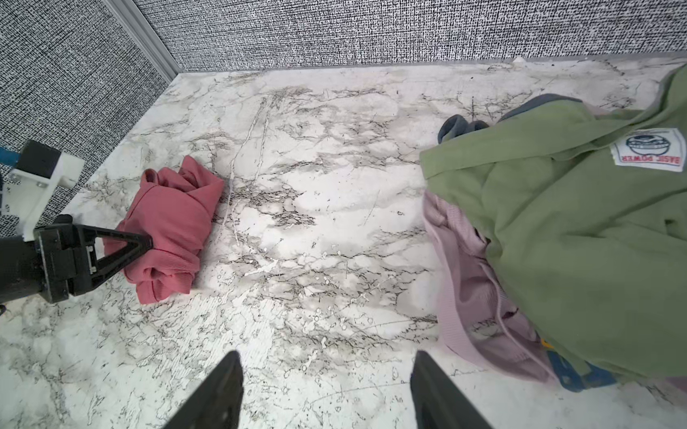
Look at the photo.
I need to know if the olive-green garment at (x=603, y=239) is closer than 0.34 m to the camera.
Yes
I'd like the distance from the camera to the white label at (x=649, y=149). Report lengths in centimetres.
Approximately 21.2 cm
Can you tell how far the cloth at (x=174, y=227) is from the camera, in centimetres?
Approximately 35.0 cm
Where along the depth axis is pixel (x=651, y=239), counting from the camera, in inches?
Approximately 6.9 in
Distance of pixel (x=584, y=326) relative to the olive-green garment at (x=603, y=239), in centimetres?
Approximately 5.5 cm
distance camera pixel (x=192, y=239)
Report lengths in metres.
Approximately 0.358 m
